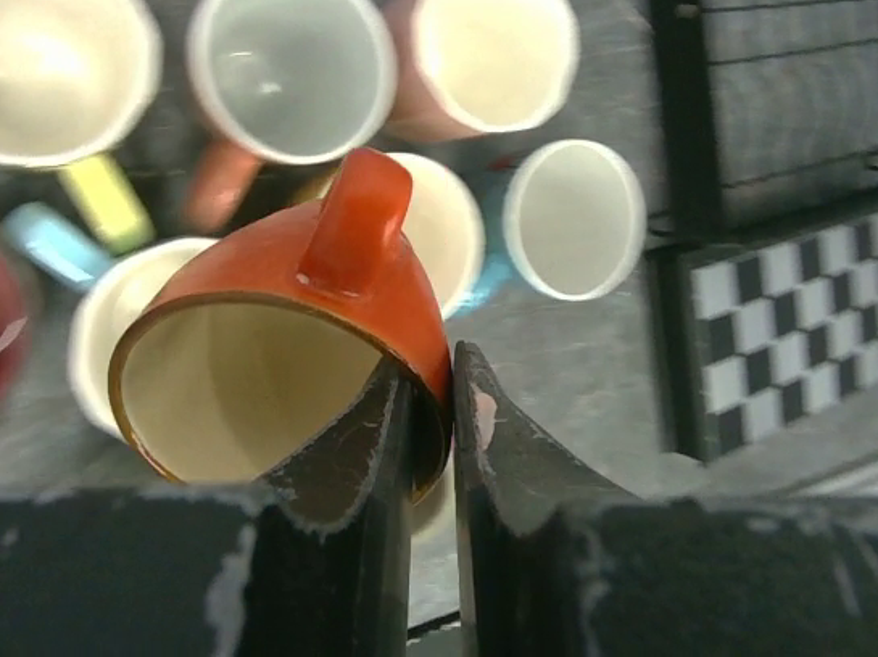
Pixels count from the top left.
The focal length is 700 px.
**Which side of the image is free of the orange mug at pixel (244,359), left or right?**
right

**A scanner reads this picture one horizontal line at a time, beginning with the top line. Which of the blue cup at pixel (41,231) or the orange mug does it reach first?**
the blue cup

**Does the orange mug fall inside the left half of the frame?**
yes

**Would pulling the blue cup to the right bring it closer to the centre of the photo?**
yes

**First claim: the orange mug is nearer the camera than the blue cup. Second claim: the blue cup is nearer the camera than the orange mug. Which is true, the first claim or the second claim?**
the first claim

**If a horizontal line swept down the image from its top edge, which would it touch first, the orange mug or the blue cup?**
the blue cup

